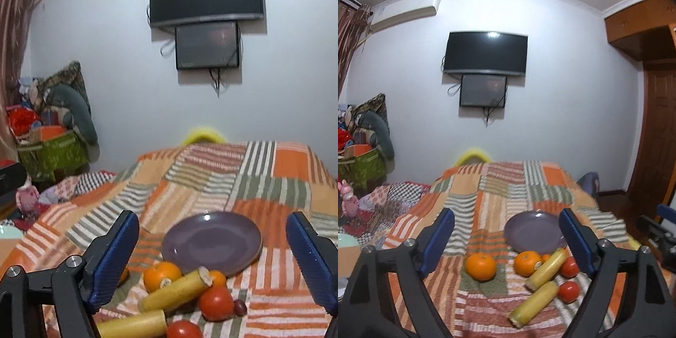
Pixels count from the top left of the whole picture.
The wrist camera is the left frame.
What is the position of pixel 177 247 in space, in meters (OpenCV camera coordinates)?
(0.013, 0.155, 0.439)

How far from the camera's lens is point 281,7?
103.5cm

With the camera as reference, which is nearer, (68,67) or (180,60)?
(180,60)

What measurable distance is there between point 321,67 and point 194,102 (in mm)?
868

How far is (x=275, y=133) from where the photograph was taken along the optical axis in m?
1.355

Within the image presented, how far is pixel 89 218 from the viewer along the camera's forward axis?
53.3 cm

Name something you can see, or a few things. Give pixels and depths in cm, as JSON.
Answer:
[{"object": "dark plum", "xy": [240, 307], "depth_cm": 27.2}, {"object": "purple plate", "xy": [212, 241], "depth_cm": 43.5}, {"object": "bedspread", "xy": [292, 171], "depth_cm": 63.0}, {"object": "small orange fruit", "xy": [218, 278], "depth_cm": 31.1}]

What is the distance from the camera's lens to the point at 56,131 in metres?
1.545

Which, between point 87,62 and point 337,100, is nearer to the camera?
point 337,100

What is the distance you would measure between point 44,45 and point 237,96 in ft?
5.893

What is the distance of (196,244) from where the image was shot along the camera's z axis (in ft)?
1.439

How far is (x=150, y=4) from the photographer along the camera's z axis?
123.0cm

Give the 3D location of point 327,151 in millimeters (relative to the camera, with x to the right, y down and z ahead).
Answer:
(1039, -111, 1267)

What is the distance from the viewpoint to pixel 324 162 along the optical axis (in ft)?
4.260

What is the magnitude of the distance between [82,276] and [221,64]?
1371 mm

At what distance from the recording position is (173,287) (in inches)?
11.31

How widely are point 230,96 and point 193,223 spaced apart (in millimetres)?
1103

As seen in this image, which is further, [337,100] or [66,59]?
[66,59]
